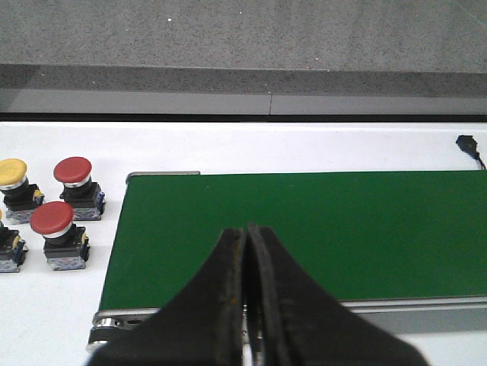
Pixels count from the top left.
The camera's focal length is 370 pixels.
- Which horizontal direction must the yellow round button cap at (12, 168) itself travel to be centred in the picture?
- Right.
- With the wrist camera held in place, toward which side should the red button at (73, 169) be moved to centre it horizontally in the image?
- Right.
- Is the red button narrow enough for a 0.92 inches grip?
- Nope.
